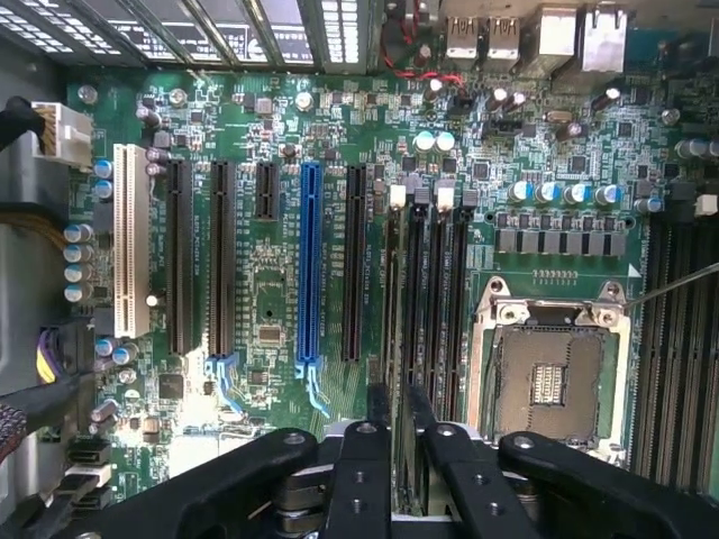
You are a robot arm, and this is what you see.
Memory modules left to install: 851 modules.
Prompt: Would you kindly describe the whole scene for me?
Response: A green motherboard sits inside a metal computer case, seen from above. It has a row of long slots, one of them blue and one cream, with a square metal processor socket to the right. Black gripper fingers reach in from the bottom edge towards the narrow dark slots beside the socket.

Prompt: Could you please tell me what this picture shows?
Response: A black gripper is reaching over a green computer motherboard with expansion slots, memory slots and a processor socket.

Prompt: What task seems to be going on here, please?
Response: A gripper seems to be working on the memory slots of a motherboard.

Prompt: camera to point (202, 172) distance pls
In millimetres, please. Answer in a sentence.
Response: That's 204 mm.

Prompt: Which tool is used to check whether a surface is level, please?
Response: A spirit level

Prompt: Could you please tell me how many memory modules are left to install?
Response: 851 modules

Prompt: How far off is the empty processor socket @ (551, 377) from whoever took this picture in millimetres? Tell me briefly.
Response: Approximately 211 mm.

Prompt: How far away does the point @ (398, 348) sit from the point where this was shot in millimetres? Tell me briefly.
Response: Maybe 209 mm.

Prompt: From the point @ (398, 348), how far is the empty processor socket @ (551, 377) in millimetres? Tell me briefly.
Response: Close to 75 mm.

